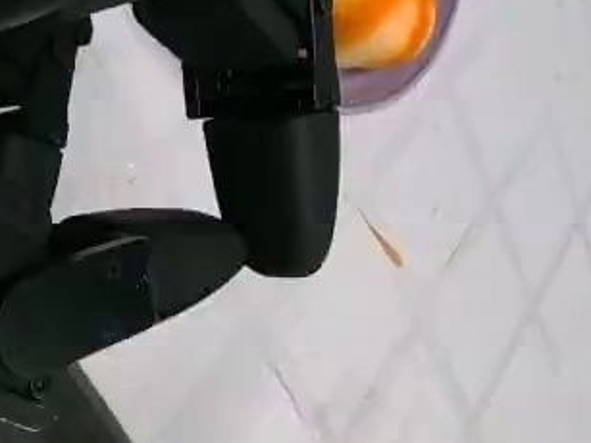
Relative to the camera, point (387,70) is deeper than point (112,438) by 6.3 centimetres.
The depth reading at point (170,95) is 29.6 centimetres.
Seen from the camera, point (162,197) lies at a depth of 29.5 centimetres.
